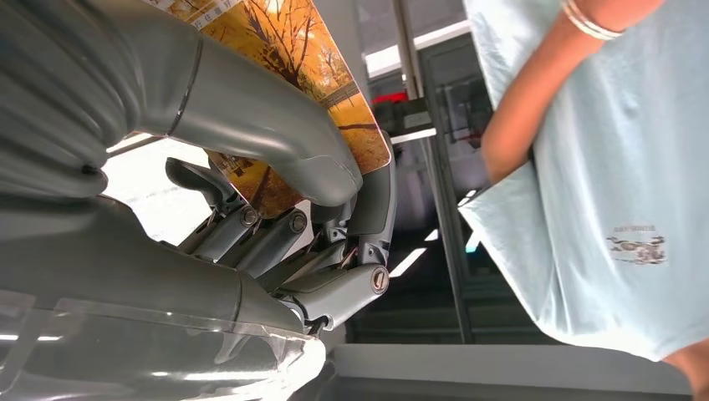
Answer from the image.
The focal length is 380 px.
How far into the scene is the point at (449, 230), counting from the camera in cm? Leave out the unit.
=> 274
